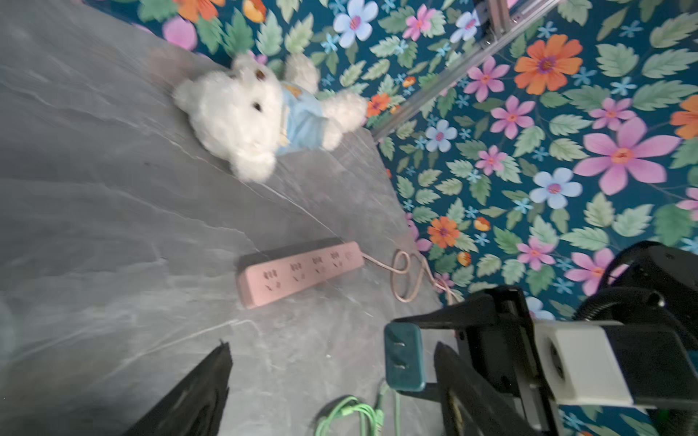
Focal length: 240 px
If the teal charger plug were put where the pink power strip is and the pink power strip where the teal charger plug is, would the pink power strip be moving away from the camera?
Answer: no
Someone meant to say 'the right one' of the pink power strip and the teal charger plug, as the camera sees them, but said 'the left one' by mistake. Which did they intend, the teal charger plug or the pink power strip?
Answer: the teal charger plug
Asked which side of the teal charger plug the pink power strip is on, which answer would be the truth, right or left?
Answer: left
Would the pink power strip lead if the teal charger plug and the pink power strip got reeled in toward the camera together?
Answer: no
